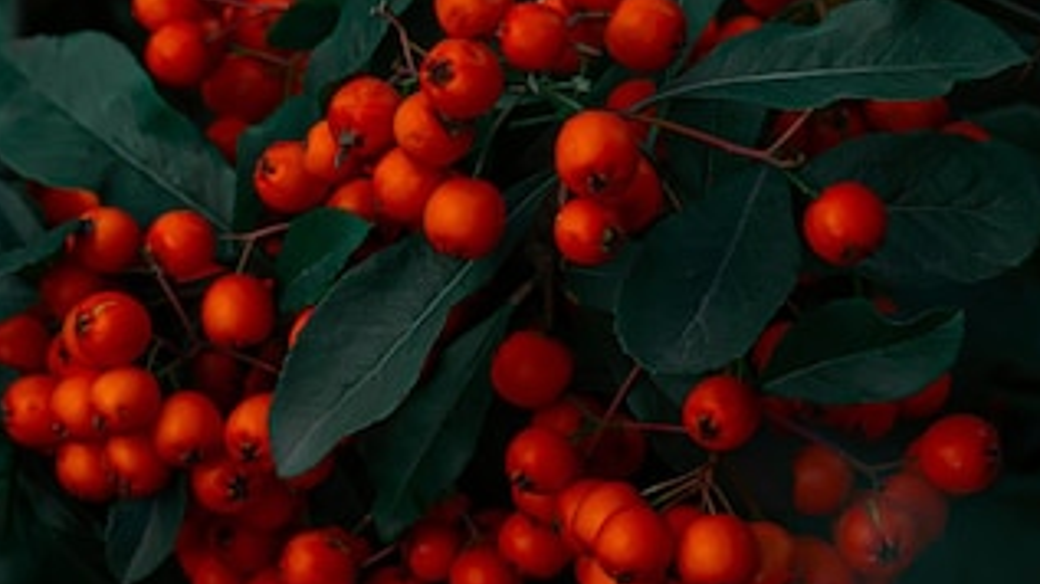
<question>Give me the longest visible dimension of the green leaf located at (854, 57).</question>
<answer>about 3.0 centimetres</answer>
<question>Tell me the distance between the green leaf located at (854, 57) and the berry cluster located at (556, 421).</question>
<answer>about 4.2 centimetres</answer>
